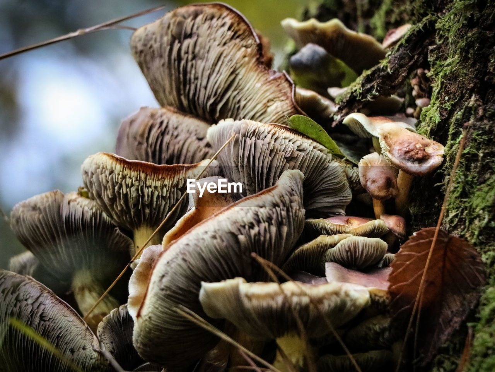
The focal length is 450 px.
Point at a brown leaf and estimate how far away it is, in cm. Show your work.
Location: (438, 285)
Opposite edges: (425, 363), (442, 231)
Apparent size = √((442 − 425)² + (363 − 231)²) = 133 px
True size ≈ 3.0 cm
Depth = focal length × true size ÷ apparent size = 450 × 3.0 ÷ 133 = 10.2 cm
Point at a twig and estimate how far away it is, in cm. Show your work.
Location: (155, 232)
Opposite edges: (84, 319), (234, 134)
Apparent size = √((234 − 84)² + (319 − 134)²) = 238 px
True size ≈ 7.1 cm
Depth = focal length × true size ÷ apparent size = 450 × 7.1 ÷ 238 = 13.4 cm
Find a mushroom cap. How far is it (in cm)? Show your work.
Location: (215, 264)
Opposite edges: (137, 350), (301, 173)
Apparent size = √((301 − 137)² + (350 − 173)²) = 241 px
True size ≈ 5.6 cm
Depth = focal length × true size ÷ apparent size = 450 × 5.6 ÷ 241 = 10.5 cm
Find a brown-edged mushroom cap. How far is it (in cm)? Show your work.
Location: (282, 306)
Opposite edges: (201, 304), (364, 307)
Apparent size = √((364 − 201)² + (307 − 304)²) = 163 px
True size ≈ 3.5 cm
Depth = focal length × true size ÷ apparent size = 450 × 3.5 ÷ 163 = 9.7 cm
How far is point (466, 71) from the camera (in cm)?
12.3
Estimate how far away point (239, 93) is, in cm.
15.6
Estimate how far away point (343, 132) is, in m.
0.161
